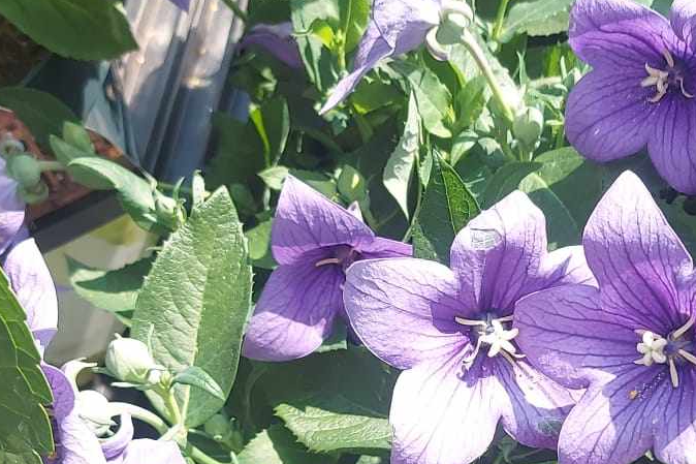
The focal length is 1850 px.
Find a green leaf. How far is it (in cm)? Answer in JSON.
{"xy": [197, 301], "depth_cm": 39.6}
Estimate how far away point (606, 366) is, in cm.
33.4
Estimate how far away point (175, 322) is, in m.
0.395
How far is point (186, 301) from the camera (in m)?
0.396
